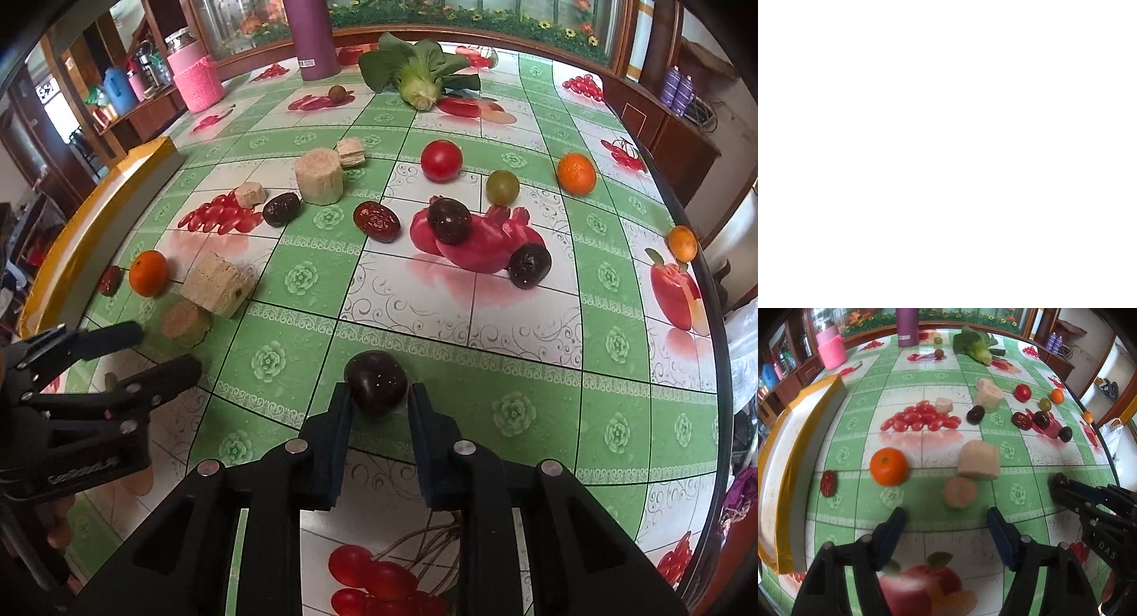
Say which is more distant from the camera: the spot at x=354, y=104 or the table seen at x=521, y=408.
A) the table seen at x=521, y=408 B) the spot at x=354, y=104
B)

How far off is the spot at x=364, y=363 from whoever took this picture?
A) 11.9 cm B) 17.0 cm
A)

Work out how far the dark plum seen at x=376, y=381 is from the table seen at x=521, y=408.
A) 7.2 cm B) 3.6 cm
A)

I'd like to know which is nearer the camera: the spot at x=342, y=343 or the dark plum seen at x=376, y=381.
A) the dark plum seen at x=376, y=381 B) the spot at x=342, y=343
A)

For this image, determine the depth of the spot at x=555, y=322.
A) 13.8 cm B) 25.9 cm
A)

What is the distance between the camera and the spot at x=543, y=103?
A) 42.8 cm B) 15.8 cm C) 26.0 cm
C)

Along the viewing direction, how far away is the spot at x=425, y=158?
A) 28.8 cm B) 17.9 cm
B)

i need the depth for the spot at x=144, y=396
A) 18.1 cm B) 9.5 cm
B)

